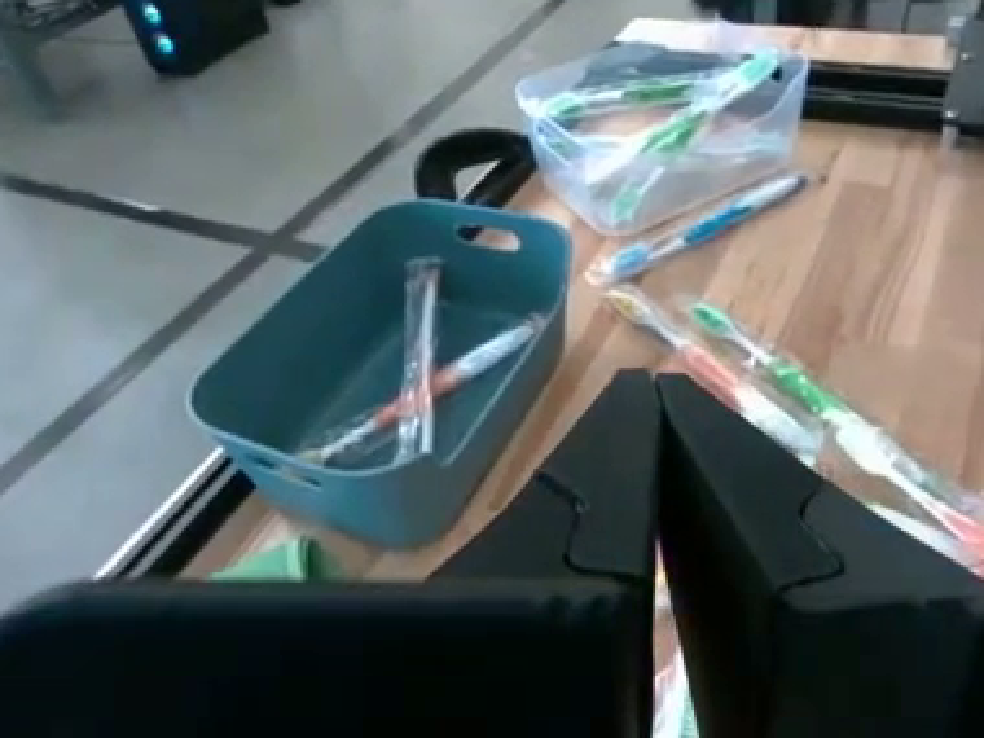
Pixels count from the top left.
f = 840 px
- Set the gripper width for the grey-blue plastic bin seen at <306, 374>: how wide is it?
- 21.7 cm.
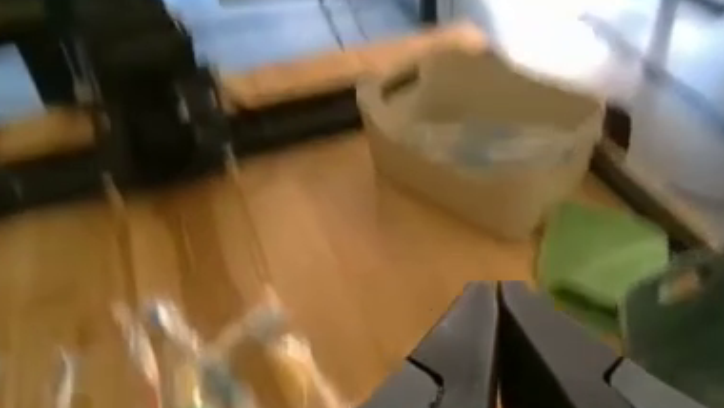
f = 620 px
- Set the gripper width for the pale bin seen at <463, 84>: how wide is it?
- 21.9 cm.
